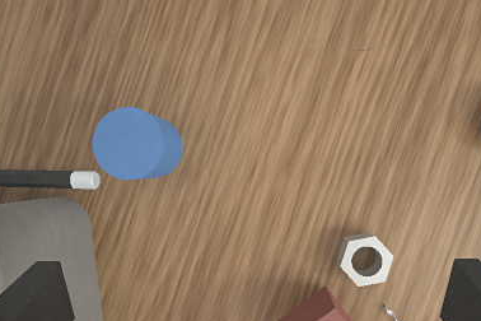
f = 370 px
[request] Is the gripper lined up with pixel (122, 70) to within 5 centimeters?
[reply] no
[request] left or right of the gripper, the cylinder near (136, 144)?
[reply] Should be left.
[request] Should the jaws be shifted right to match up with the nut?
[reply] yes
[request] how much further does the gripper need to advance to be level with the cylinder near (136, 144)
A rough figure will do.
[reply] 10 centimeters along the approach axis.
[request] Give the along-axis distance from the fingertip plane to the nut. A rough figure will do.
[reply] 9 centimeters ahead.
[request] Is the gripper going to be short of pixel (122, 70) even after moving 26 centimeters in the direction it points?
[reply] no
